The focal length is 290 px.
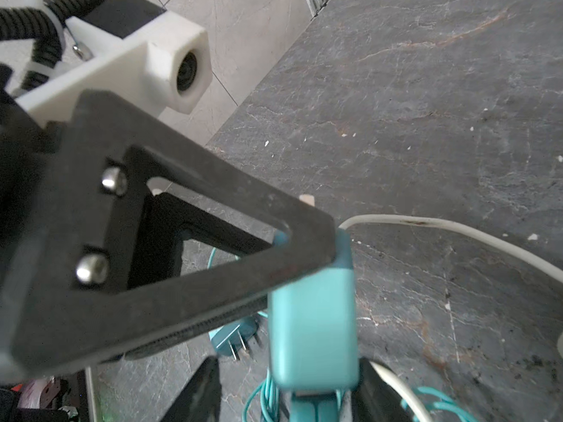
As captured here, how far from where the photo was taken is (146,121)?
8.2cm

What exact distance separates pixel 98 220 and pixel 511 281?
25.0cm

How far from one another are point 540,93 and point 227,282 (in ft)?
1.08

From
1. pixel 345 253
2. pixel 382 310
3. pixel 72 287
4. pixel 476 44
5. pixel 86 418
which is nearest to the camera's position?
pixel 72 287

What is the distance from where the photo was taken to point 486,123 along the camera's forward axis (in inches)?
10.53

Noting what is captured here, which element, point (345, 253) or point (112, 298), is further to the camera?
point (345, 253)

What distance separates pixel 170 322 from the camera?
0.224ft

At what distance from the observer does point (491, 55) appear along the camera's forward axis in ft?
0.99

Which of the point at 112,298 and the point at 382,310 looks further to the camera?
the point at 382,310

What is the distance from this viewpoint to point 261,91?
534 mm

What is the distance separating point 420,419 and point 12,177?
0.677 ft

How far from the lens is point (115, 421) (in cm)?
32.8

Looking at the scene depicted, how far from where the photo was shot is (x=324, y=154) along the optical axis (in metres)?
0.36

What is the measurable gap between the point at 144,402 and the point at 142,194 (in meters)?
0.33

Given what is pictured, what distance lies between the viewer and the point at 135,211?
0.266ft

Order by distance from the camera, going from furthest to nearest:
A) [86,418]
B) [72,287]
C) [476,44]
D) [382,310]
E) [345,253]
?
[86,418] > [476,44] > [382,310] > [345,253] > [72,287]

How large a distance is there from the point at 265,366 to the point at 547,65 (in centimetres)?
37.5

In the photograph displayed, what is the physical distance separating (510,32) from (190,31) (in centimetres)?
35.5

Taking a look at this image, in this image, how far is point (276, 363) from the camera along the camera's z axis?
3.30 inches

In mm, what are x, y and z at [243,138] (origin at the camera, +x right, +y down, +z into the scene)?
(-64, -114, 484)

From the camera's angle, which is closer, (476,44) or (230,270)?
(230,270)

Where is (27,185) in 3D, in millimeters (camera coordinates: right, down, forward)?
(-59, -6, 68)

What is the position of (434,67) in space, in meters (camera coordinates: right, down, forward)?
(0.184, -0.161, 0.336)
